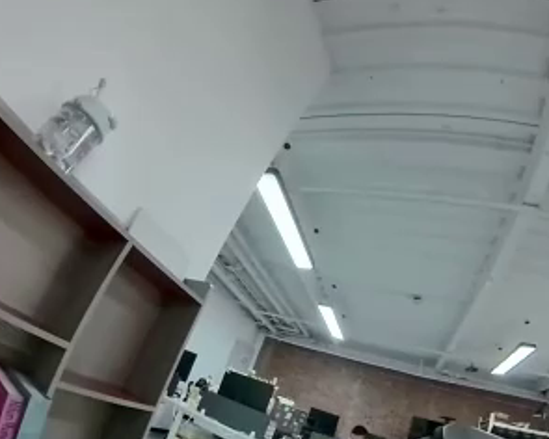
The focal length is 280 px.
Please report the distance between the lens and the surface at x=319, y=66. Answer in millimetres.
Maybe 1513 mm.

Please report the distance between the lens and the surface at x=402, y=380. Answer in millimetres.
Maybe 3988 mm.

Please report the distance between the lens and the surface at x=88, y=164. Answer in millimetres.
Maybe 529 mm.

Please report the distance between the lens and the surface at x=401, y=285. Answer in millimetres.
Maybe 2997 mm.

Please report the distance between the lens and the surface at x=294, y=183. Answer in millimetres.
Maybe 2530 mm.

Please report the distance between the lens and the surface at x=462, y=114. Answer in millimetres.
Maybe 1519 mm.

